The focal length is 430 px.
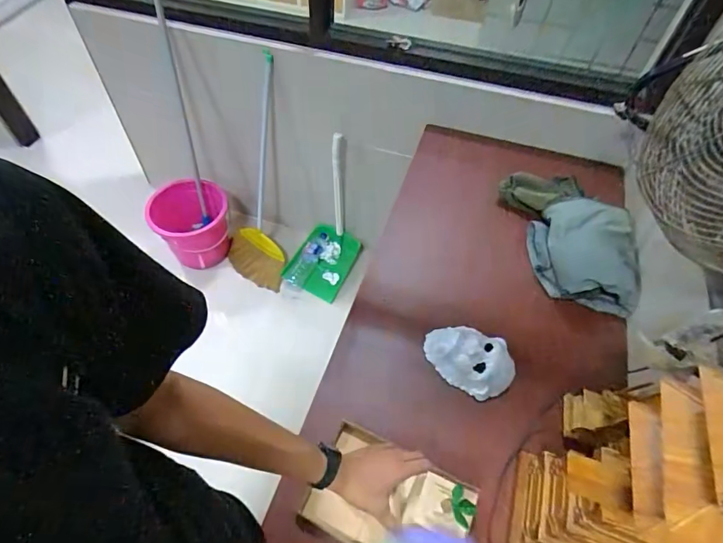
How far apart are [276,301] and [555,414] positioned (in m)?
1.291

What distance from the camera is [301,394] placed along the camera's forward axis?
1.965 m

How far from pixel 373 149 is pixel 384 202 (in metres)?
0.262

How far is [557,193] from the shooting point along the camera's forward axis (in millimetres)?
1127

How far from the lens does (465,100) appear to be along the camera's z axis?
1.271 metres

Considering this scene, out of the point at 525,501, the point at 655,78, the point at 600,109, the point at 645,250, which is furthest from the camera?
the point at 600,109

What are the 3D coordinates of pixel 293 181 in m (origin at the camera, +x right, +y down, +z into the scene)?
(-0.279, -0.365, 1.750)

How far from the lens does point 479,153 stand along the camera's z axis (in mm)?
1418

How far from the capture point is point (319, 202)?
179.9 cm

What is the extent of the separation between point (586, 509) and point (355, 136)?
1.188 metres

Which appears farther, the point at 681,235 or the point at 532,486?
the point at 532,486

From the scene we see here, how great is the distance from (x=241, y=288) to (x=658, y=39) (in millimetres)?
1748

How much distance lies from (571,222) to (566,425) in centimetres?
48.1

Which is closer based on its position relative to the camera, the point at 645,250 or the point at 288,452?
the point at 288,452

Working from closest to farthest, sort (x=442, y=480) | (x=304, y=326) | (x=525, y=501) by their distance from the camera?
(x=442, y=480)
(x=525, y=501)
(x=304, y=326)

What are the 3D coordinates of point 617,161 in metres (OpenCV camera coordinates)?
(0.754, -0.327, 1.332)

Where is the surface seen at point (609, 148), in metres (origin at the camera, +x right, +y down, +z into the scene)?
(0.726, -0.363, 1.323)

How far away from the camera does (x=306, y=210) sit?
6.127 feet

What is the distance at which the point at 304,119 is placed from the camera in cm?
143.5

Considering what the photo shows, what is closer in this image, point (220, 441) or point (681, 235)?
point (220, 441)

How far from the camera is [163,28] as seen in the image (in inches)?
55.37

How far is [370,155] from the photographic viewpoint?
1.495 meters

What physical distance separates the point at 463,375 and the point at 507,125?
0.815 meters
